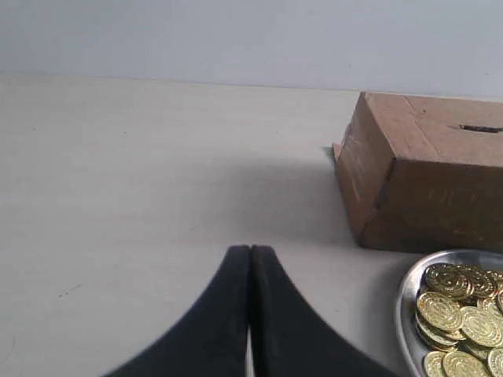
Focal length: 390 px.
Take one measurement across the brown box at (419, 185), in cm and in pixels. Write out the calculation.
Actual span ~ 16.1 cm
Endpoints: (419, 97), (419, 250)
Span in the image = 250 - 97 = 153 px
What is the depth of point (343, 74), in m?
0.68
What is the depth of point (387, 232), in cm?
35.8
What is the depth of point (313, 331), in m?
0.07
